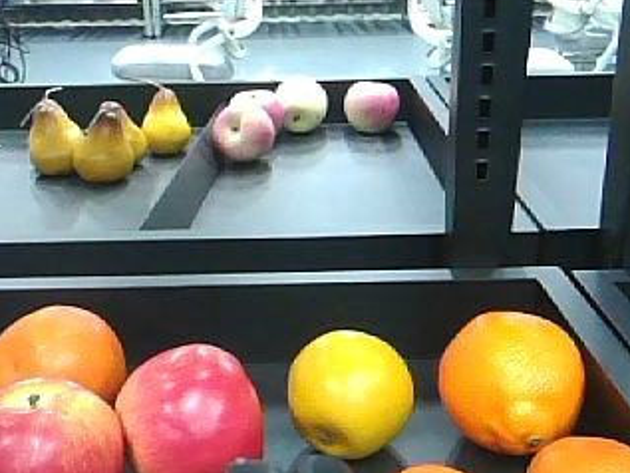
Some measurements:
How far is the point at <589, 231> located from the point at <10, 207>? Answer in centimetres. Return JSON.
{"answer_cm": 73.8}

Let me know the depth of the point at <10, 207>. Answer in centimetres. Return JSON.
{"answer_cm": 126.7}

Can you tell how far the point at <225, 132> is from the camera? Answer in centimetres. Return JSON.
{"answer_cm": 132.5}

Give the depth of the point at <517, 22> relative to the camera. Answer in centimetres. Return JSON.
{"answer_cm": 72.6}

